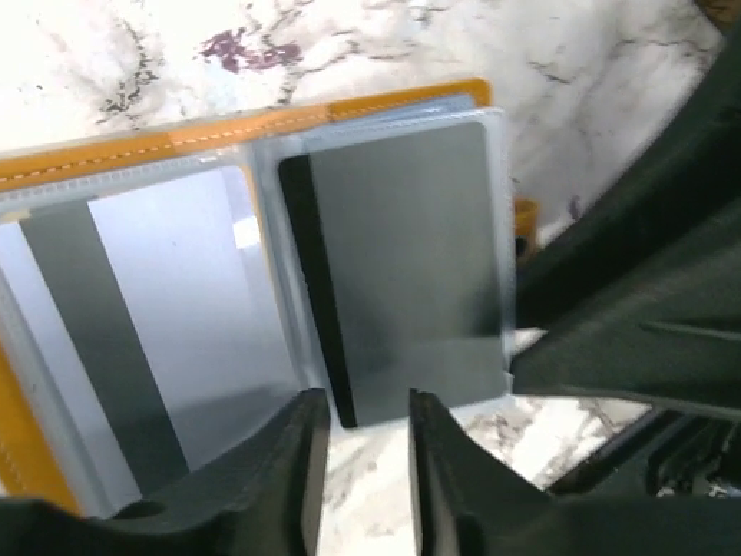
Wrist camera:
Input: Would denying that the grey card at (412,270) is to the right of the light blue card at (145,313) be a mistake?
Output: Yes.
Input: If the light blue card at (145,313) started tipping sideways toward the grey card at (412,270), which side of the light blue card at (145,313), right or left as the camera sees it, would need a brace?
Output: Right.
